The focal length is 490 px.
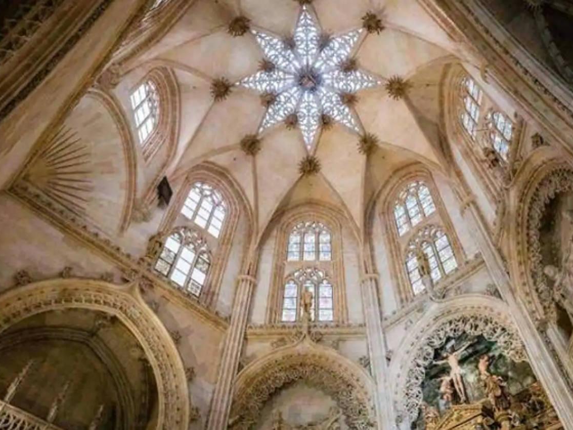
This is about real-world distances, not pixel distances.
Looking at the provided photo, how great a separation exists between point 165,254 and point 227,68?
6804 mm

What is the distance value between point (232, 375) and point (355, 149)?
30.4 feet

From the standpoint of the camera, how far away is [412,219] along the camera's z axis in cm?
1543

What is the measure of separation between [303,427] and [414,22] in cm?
1128

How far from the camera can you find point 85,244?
448 inches

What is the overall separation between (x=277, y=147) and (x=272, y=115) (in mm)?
1139

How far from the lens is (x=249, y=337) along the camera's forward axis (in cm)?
1292

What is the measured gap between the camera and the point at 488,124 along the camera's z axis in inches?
493

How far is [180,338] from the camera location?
11.8 meters

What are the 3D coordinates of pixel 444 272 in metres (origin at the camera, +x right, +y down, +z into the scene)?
(4.21, 1.53, 13.04)

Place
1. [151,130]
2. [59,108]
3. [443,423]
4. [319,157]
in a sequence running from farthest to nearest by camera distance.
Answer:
[319,157]
[151,130]
[443,423]
[59,108]

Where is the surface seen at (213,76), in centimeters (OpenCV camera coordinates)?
(-241, -460, 1624)

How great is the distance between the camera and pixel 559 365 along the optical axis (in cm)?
871

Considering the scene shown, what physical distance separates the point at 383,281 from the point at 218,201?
6.20 meters

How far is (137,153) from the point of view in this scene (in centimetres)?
1375

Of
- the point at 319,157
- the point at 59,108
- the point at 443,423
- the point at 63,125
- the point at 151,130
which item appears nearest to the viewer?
the point at 59,108

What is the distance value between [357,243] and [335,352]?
4603mm

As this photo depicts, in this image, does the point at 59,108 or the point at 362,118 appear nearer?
the point at 59,108

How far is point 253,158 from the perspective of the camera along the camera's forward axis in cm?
1749

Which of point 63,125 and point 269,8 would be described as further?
point 269,8

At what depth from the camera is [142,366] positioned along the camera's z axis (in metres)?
12.2

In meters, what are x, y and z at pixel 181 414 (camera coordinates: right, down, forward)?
(-2.25, 4.26, 10.49)

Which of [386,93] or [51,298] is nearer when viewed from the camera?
[51,298]
